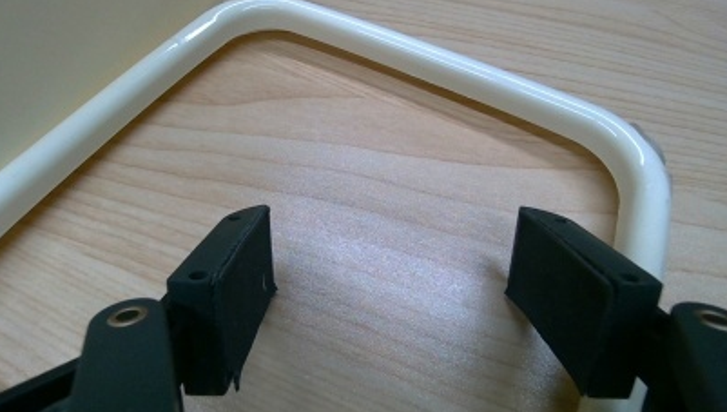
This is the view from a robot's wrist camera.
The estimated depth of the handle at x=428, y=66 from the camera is 5.5 in.
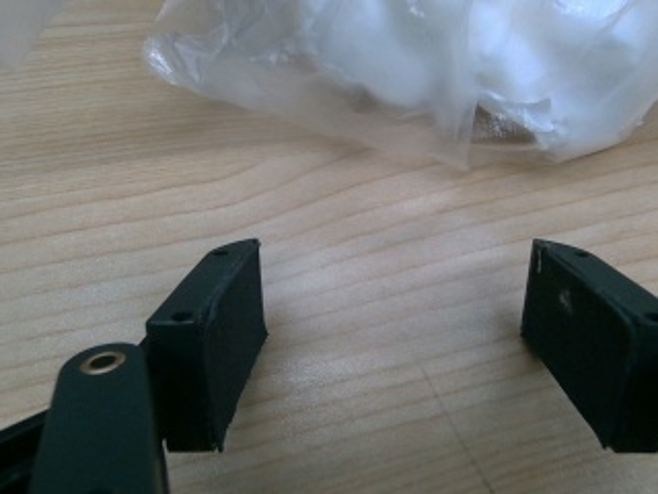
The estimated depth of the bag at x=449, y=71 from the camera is 4.3 in.
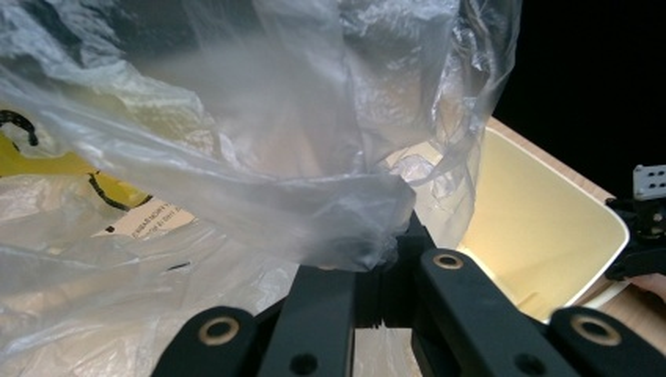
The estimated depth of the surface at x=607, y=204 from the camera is 15.8 in.
